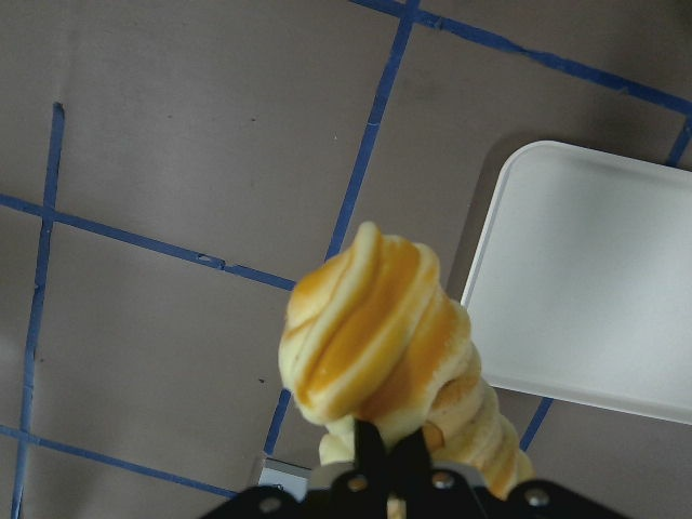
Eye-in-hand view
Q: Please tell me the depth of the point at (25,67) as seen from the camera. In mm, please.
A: Maybe 395 mm.
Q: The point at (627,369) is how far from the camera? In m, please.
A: It's about 0.459 m away.
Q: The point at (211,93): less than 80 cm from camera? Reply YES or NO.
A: YES
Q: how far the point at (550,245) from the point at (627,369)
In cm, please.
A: The distance is about 14.4 cm.
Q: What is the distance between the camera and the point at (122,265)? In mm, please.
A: Roughly 446 mm from the viewpoint.
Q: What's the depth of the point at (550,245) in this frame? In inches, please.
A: It's roughly 16.7 in from the lens.
